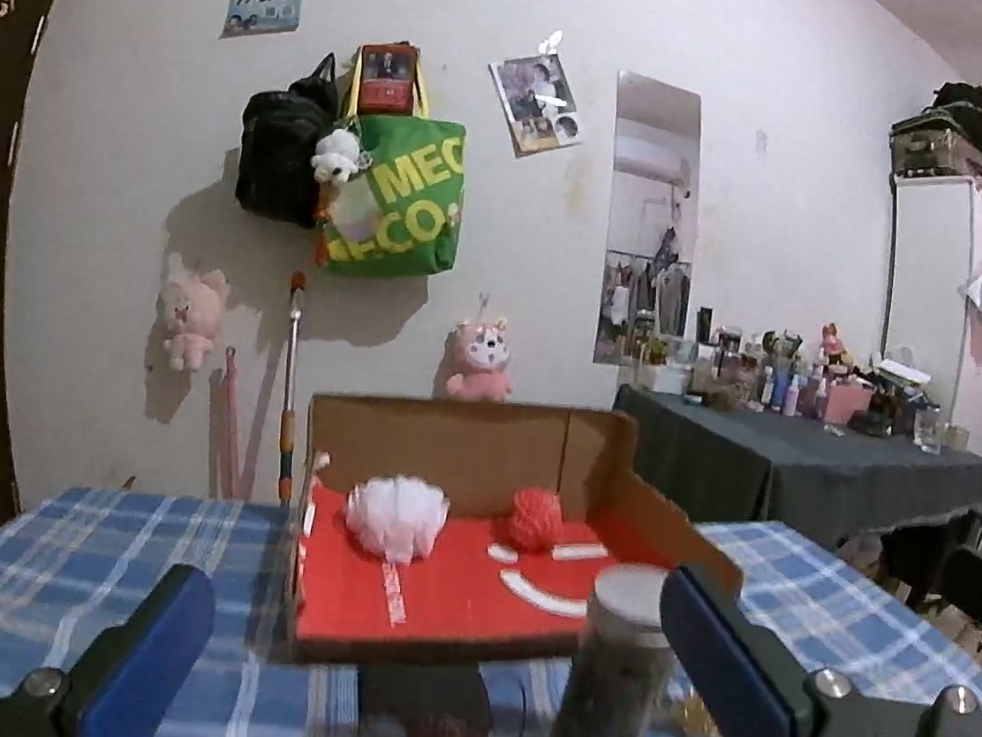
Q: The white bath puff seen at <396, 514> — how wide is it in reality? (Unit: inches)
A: ~4 inches.
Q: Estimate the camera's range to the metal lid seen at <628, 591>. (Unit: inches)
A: ~10 inches.
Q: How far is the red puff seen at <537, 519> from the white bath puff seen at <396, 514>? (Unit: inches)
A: ~6 inches.
